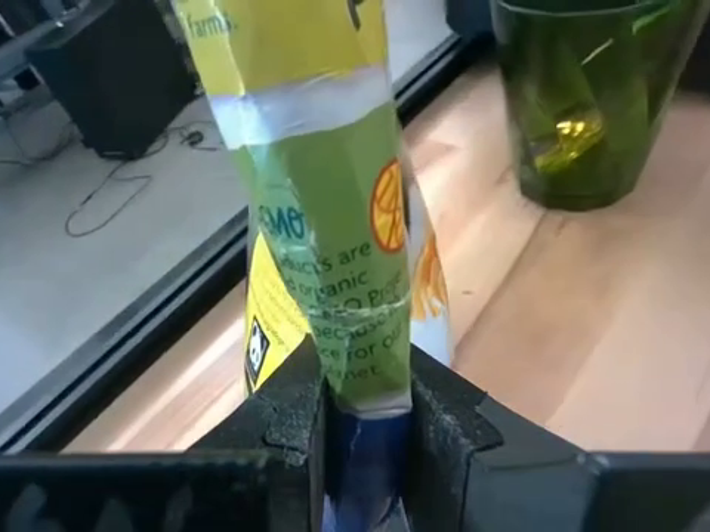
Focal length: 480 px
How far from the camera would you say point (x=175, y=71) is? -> Estimated at 2.464 metres.
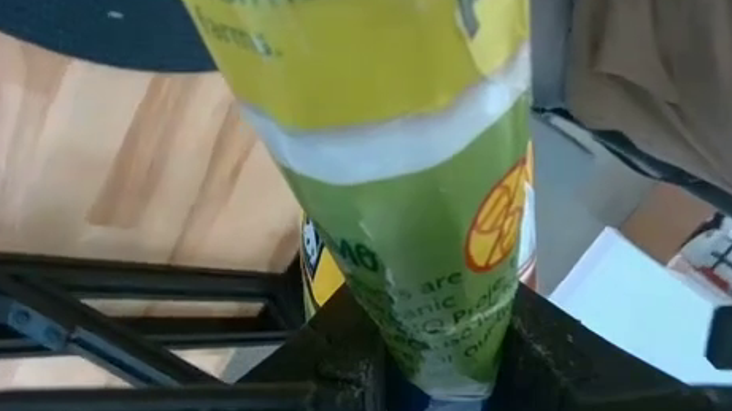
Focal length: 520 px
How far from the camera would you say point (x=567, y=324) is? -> Estimated at 0.073 metres.
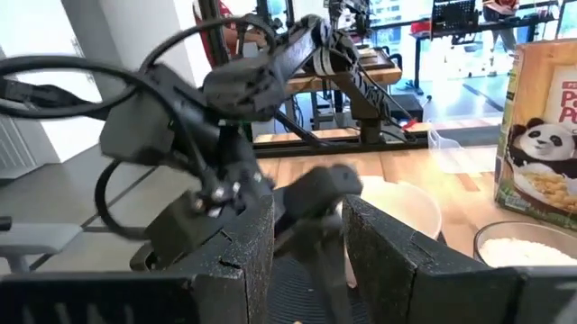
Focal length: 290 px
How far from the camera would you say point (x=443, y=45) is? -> Estimated at 4.046 metres.
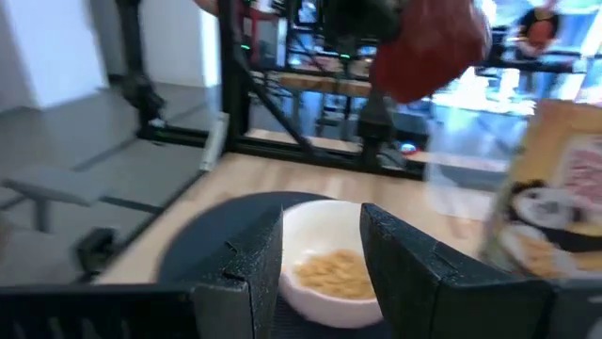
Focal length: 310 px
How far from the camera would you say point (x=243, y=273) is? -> Estimated at 0.062 metres.
